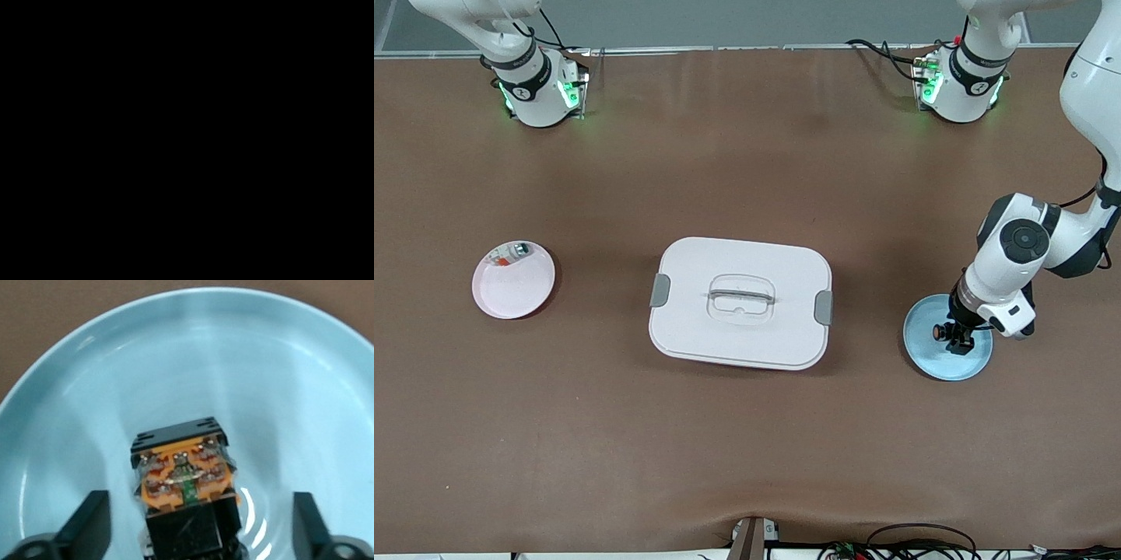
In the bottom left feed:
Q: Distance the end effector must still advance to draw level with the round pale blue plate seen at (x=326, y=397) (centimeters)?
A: 1.2 centimeters
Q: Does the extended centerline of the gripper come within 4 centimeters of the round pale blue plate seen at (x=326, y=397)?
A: no
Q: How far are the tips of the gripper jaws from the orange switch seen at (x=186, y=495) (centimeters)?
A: 3.1 centimeters
